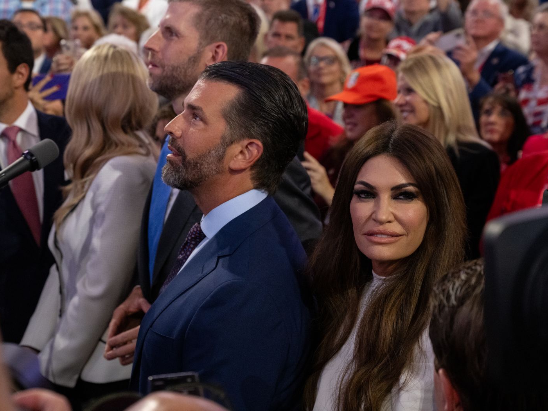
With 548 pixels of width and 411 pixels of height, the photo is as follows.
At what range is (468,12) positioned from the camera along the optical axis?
20.0 feet

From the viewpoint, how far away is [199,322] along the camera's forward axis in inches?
74.4

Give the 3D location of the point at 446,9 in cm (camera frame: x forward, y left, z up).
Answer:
(654, -155, 176)

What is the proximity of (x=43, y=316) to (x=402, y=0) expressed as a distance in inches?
202

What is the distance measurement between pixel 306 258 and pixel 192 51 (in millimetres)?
1098

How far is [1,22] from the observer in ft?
12.5

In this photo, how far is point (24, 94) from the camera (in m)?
3.75

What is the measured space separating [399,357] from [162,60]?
162cm

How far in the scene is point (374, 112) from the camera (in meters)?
4.05

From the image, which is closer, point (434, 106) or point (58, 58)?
point (434, 106)

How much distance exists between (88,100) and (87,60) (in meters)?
0.19

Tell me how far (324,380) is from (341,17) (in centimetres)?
656

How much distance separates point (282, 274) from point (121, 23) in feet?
20.2

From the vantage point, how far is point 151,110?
325cm

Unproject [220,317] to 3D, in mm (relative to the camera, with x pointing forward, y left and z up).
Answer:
(1890, 140, -292)

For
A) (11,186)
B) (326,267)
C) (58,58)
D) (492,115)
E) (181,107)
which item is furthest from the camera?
(58,58)

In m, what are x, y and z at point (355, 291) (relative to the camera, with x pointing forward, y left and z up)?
(2.10, -0.24, -0.25)

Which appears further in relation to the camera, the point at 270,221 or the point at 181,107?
the point at 181,107

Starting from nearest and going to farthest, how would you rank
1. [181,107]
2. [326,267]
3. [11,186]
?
[326,267]
[181,107]
[11,186]

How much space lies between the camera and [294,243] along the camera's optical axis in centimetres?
222

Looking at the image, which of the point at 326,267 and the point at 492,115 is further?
the point at 492,115

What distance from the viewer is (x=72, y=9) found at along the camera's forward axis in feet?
26.7

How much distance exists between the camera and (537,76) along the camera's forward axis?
5.29 meters
